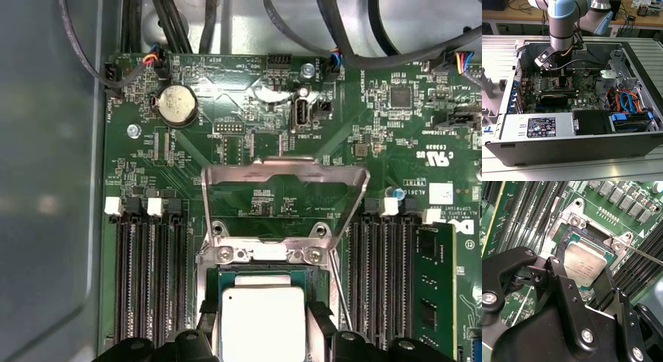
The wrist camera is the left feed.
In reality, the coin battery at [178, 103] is 2.2 cm wide.
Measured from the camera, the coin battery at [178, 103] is 15.7 cm away.
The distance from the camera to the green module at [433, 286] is 14.0 cm.
